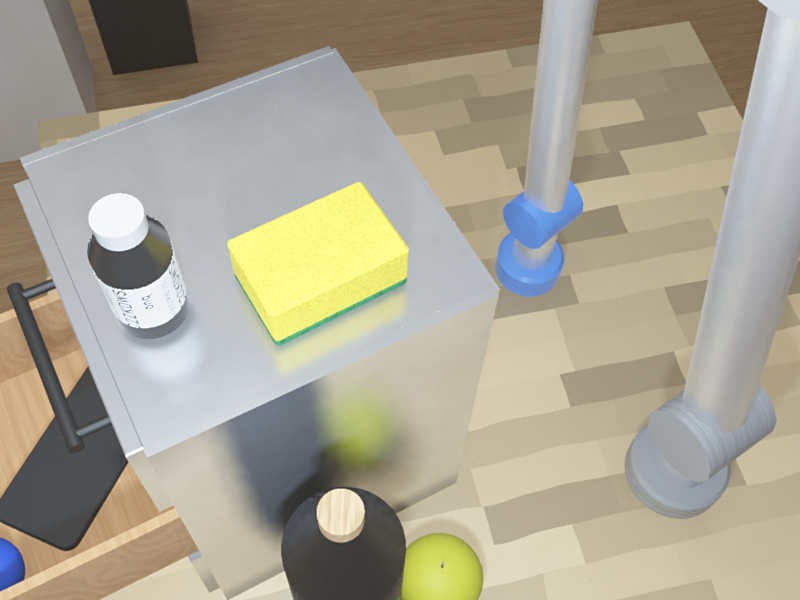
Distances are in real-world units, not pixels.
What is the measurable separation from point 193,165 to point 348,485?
290 mm

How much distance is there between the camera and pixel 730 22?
2.401 metres

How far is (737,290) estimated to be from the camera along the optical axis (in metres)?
0.667

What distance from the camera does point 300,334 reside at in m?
0.600

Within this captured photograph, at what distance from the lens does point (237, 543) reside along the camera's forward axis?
2.484 ft

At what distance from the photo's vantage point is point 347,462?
2.405 feet

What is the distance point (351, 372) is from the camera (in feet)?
1.981

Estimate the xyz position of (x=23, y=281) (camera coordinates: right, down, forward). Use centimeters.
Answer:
(-78.1, -3.8, 195.9)

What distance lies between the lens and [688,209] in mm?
1110

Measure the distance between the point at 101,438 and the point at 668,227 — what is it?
669 mm

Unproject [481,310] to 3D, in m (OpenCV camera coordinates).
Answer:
(0.054, 0.007, 0.627)

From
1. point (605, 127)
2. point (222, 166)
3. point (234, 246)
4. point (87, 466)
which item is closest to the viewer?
point (234, 246)

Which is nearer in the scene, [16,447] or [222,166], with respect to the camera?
[222,166]

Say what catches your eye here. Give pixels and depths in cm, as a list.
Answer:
- bottle [136, 268]: 53.6 cm
- phone [63, 480]: 78.2 cm

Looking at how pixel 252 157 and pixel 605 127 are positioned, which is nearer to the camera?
pixel 252 157

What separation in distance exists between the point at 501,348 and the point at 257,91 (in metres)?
0.426

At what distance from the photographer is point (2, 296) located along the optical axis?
1.939 metres

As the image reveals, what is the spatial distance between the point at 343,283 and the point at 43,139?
0.710 metres
